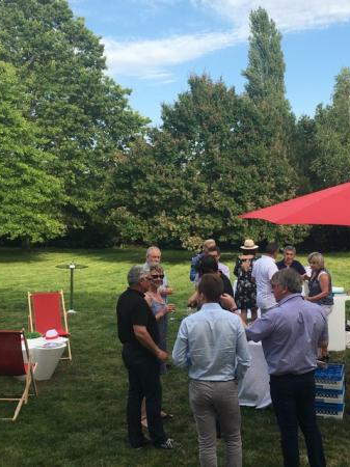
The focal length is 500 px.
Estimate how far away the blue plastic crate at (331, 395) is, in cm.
569.9
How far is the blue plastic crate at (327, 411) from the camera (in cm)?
574.0
